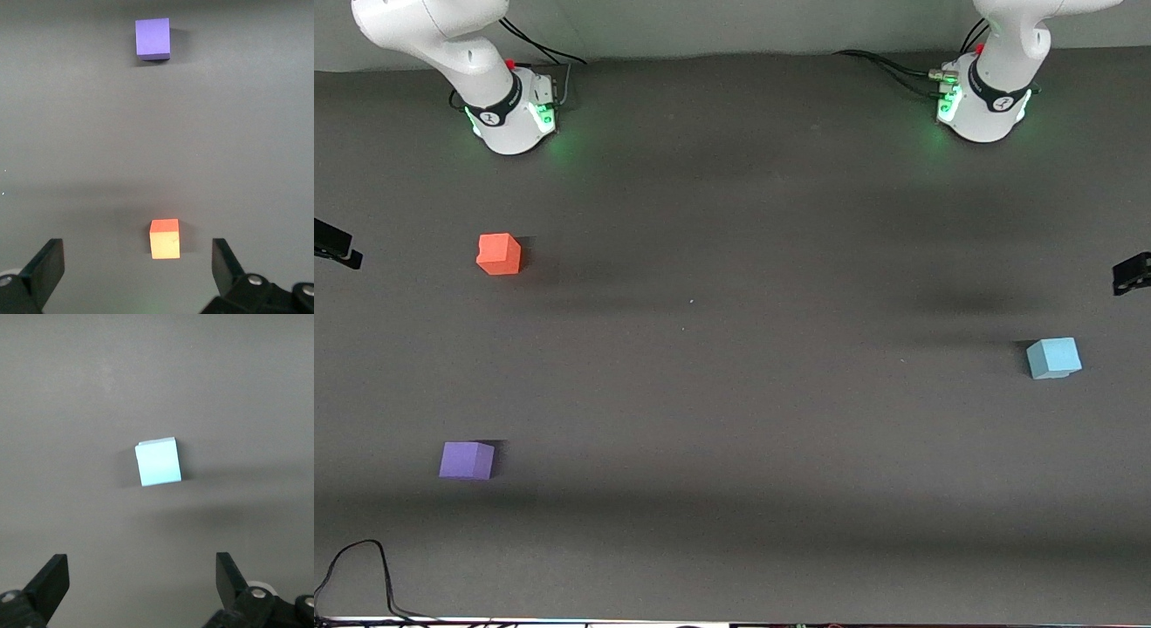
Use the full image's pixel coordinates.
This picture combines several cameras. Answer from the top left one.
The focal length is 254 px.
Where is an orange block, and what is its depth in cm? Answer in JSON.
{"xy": [165, 238], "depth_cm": 53.4}
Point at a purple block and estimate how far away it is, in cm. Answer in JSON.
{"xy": [153, 39], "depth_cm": 46.1}
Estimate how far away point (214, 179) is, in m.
0.558
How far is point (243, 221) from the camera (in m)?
0.570
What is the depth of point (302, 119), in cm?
51.5
